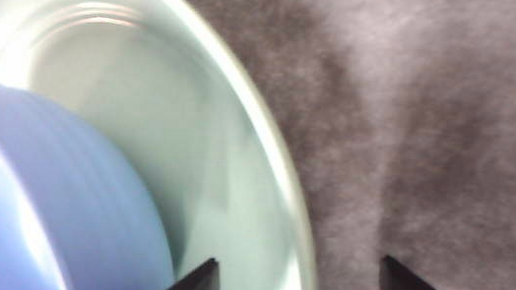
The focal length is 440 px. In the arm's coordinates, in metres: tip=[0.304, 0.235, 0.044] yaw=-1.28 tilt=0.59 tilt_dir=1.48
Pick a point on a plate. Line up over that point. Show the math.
Plate: pixel (80, 29)
Going straight down, the gripper lands at: (300, 272)
Error right in the picture ≈ -0.089 m
Error up in the picture ≈ 0.070 m
Picture right, in the arm's axes = (cos(yaw), sin(yaw)) = (cos(-1.28), sin(-1.28)) = (0.287, -0.958)
Picture up, in the arm's axes = (-sin(yaw), cos(yaw)) = (0.958, 0.287)
Move = error right * picture right + error up * picture up = -0.089 * (0.287, -0.958) + 0.070 * (0.958, 0.287) = (0.042, 0.105) m
Goal = tip + move = (0.304, 0.235) + (0.042, 0.105) = (0.346, 0.340) m
Length of the move = sqrt(0.042^2 + 0.105^2) = 0.113 m
Lined up before the move (within 0.02 m)? 0.113 >= 0.02, so no
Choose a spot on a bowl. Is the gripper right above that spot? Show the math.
Bowl: pixel (74, 258)
Going straight down, the gripper lands at: (300, 272)
Error right in the picture ≈ -0.030 m
Error up in the picture ≈ 0.013 m
Picture right, in the arm's axes = (cos(yaw), sin(yaw)) = (cos(-1.28), sin(-1.28)) = (0.287, -0.958)
Picture up, in the arm's axes = (-sin(yaw), cos(yaw)) = (0.958, 0.287)
Move = error right * picture right + error up * picture up = -0.030 * (0.287, -0.958) + 0.013 * (0.958, 0.287) = (0.004, 0.032) m
Goal = tip + move = (0.304, 0.235) + (0.004, 0.032) = (0.308, 0.267) m
Length of the move = sqrt(0.004^2 + 0.032^2) = 0.032 m
Lined up (within 0.02 m)? 0.032 >= 0.02, so no
